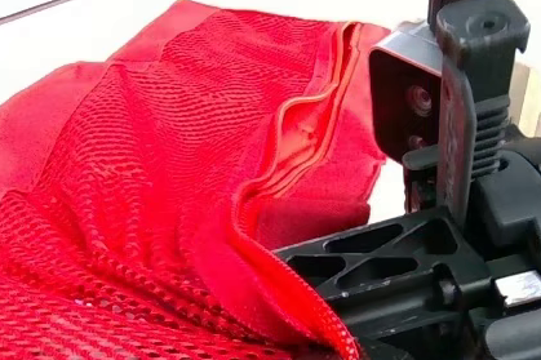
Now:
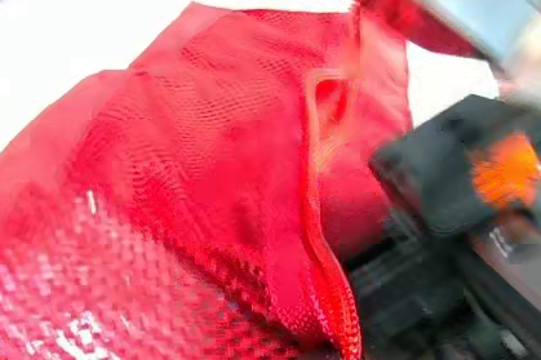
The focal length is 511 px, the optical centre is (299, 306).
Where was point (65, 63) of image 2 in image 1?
[22, 69]
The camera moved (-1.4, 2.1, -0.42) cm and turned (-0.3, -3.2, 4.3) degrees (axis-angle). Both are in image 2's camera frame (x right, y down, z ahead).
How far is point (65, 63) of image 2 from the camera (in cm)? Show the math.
Same point in image 1: (22, 69)
Lens distortion: small
Corrected for the turn = (22, 69) rotated by (0.3, 3.2, -4.3) degrees = (41, 92)
Disparity in y = 92 − 63 = 29 px
Pixels from centre = 92 − 306 = -214 px
Depth = (focal length × move down − pixels from centre × move ahead) ÷ disparity = (511 × 2.1 − (-214) × (-0.42)) ÷ 29 = (1073.1 − 89.88) ÷ 29 = 983.22 ÷ 29 = 33.9 cm
